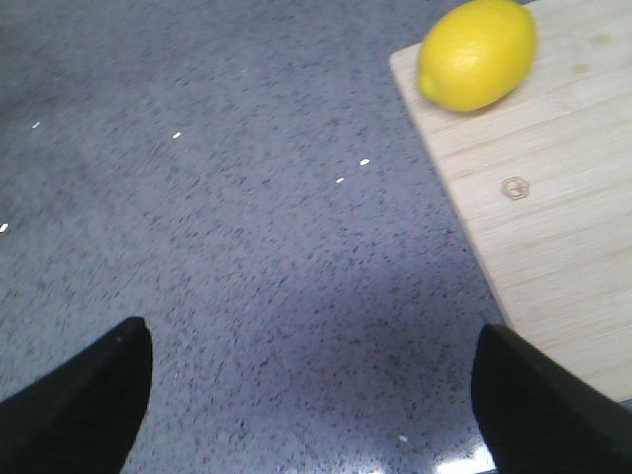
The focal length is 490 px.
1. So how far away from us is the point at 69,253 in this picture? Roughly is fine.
About 0.39 m
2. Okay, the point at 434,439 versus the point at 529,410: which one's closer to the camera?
The point at 529,410
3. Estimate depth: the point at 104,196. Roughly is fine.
About 0.41 m
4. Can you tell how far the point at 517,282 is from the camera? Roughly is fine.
About 0.31 m
